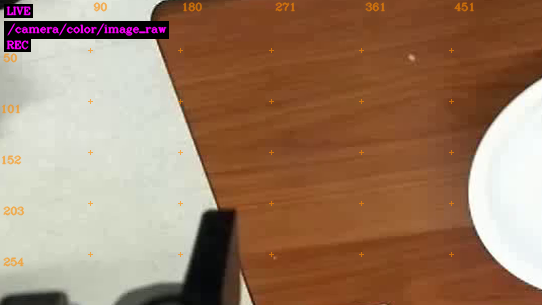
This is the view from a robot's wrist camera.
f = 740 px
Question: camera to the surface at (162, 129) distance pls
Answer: 48.0 in.

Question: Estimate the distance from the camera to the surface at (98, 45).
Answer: 45.0 in.

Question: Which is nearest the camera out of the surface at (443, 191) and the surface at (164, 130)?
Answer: The surface at (443, 191).

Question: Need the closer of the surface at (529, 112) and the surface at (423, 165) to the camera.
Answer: The surface at (529, 112).

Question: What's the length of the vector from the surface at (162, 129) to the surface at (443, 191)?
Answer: 26.6 in.

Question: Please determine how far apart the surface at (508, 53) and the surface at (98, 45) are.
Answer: 29.2 in.

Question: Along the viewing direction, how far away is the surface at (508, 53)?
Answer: 21.7 in.

